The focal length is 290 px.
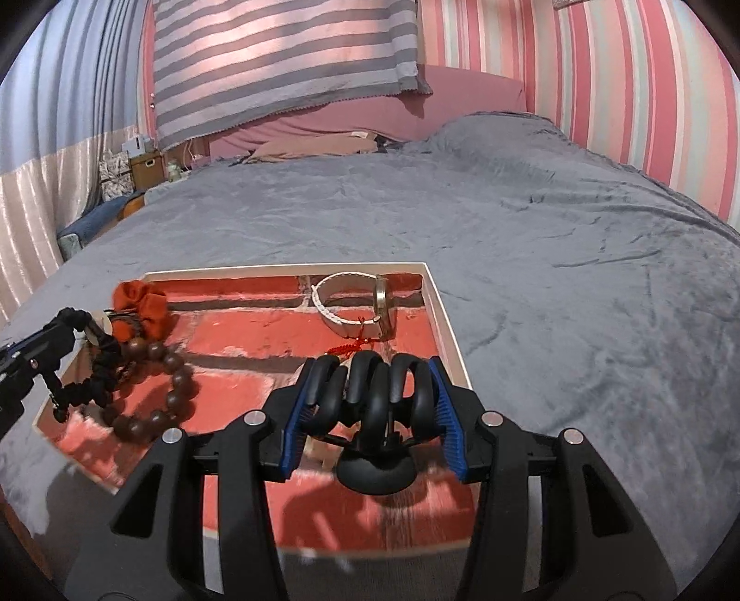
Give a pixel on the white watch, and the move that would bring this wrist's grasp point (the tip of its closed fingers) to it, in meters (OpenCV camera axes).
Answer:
(344,303), offset (-0.025, -0.028, 0.143)

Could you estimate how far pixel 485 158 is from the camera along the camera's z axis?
78.4 centimetres

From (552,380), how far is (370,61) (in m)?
1.695

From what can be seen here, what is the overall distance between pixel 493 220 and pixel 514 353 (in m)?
0.326

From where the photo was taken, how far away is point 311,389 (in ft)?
0.283

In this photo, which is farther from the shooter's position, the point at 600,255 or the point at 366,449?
the point at 600,255

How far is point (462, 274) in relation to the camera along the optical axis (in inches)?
12.51

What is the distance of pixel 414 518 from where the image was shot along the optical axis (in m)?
0.115

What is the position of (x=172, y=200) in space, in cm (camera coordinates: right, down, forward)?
(-64.2, -30.5, 73.1)

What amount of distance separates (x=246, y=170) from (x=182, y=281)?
934 mm

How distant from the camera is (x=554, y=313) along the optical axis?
244 mm

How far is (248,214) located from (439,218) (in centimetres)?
36.9

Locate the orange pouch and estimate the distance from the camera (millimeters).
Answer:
(140, 307), 205 millimeters

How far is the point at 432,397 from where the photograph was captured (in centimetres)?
8.6

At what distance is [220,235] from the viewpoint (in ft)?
1.455

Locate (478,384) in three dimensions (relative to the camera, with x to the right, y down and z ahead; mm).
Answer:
(79, 66, 191)

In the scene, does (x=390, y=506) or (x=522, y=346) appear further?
(x=522, y=346)

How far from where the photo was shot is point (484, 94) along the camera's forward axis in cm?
129.7

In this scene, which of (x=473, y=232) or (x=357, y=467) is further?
(x=473, y=232)
